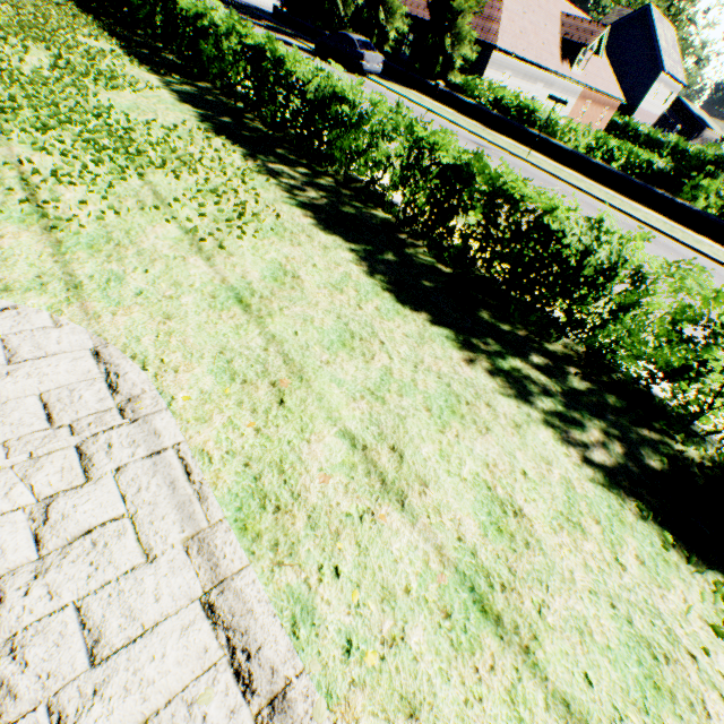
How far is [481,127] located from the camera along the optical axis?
2014 cm

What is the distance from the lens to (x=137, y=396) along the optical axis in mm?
3223

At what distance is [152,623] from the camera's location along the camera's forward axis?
220cm

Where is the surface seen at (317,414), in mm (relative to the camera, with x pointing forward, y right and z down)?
(3625, -447, 527)

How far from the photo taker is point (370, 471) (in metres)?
3.34

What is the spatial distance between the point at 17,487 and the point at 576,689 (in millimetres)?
4172

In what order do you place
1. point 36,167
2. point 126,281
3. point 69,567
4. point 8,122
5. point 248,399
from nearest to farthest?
point 69,567 → point 248,399 → point 126,281 → point 36,167 → point 8,122

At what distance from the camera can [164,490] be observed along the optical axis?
2742mm

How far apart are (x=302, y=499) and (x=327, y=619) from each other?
849mm

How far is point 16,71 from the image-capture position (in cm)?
748

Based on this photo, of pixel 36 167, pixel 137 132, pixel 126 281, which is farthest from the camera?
pixel 137 132

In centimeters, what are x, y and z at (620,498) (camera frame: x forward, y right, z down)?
(395, 282, 149)

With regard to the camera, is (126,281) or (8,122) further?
(8,122)

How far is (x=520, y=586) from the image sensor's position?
2979 mm

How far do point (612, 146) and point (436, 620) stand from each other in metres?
22.6

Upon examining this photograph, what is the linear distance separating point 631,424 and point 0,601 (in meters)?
6.44

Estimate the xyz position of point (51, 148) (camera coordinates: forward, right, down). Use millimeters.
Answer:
(5852, -5020, -3447)

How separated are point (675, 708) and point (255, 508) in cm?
345

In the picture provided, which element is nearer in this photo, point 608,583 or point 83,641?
point 83,641

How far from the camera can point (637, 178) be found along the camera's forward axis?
17.2 m

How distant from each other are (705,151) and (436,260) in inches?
729

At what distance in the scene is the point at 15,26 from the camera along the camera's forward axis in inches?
383

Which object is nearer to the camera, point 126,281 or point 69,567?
point 69,567
